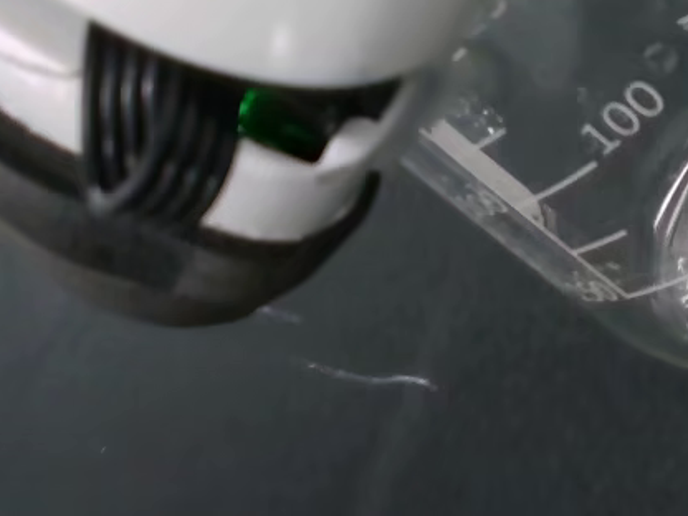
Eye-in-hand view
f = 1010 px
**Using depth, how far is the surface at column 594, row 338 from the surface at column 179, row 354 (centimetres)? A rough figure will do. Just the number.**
19

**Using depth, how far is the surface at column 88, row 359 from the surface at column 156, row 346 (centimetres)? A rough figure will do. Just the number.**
5

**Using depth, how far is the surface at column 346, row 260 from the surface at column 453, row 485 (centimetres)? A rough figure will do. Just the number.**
12

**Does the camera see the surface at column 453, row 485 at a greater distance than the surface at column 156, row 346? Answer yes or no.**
No.

